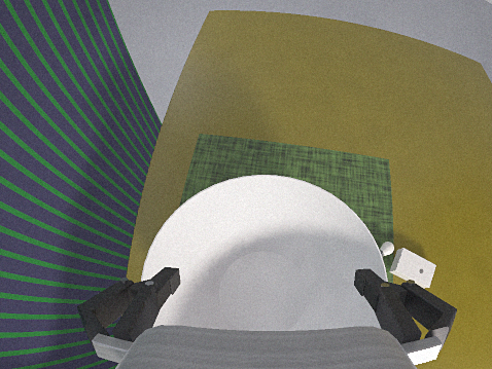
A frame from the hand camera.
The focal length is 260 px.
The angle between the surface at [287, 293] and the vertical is 90 degrees.
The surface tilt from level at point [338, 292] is 55 degrees.
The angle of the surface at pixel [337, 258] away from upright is 33 degrees.
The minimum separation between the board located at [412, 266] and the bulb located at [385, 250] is 1.1 cm.
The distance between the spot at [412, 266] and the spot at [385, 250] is 5.0 cm.
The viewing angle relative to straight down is 23 degrees.
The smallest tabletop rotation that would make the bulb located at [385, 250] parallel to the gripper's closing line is 30 degrees.
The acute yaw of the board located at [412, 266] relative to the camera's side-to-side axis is 31 degrees.
